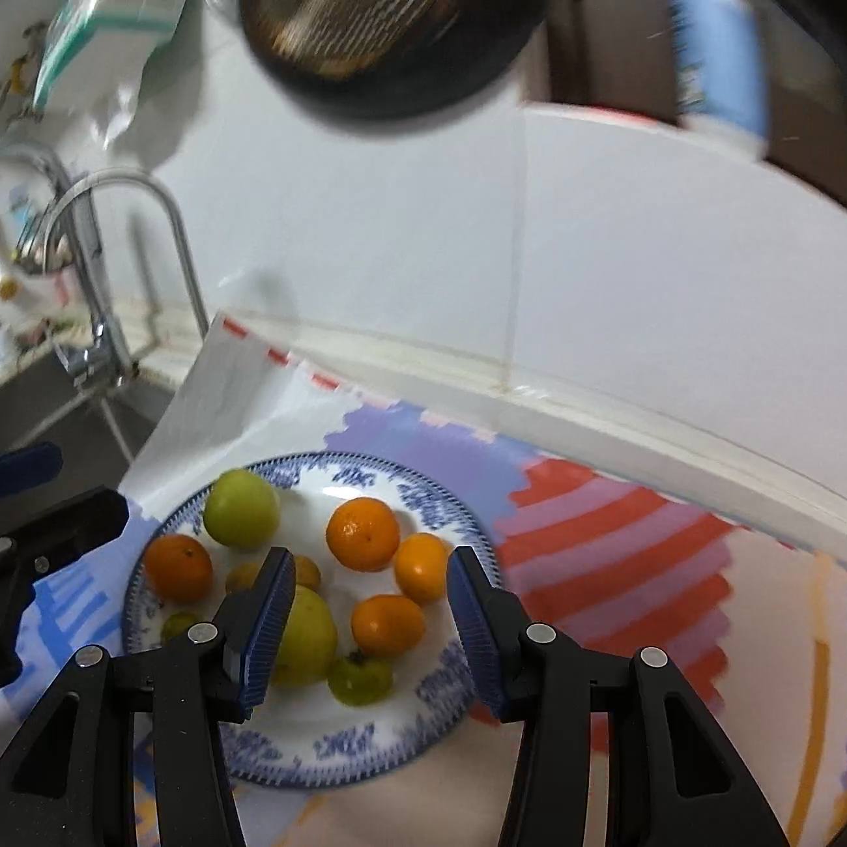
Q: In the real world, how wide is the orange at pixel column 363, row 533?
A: 39 mm.
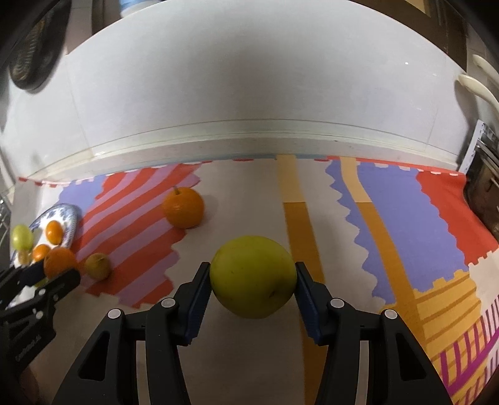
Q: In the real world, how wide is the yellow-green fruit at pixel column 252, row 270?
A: 45 mm.
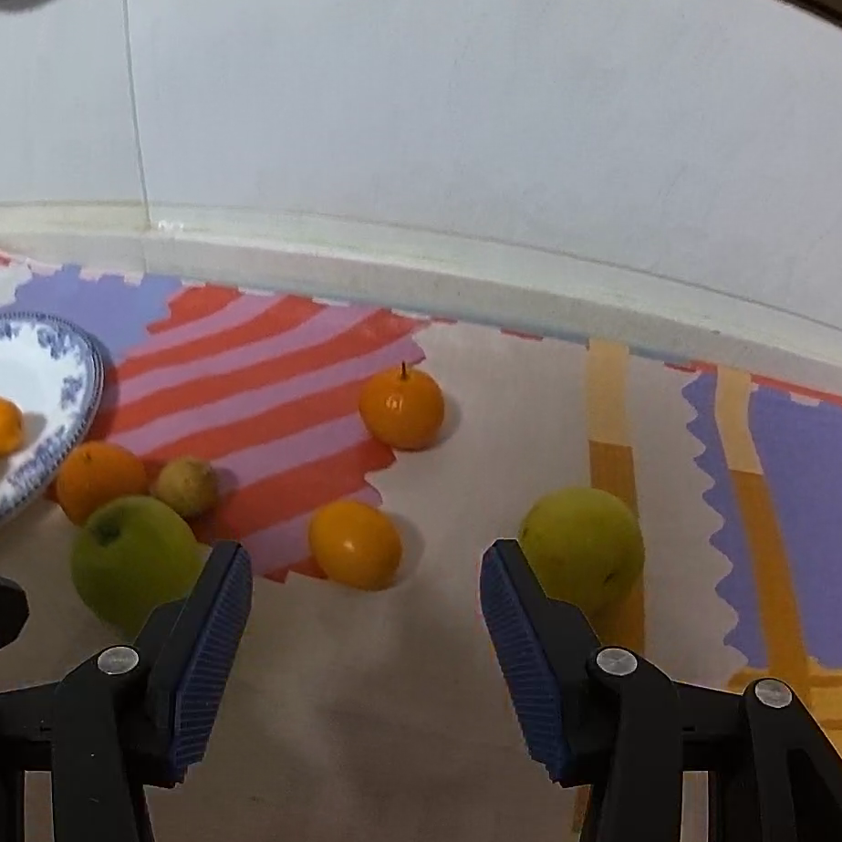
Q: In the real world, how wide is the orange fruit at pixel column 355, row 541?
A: 37 mm.
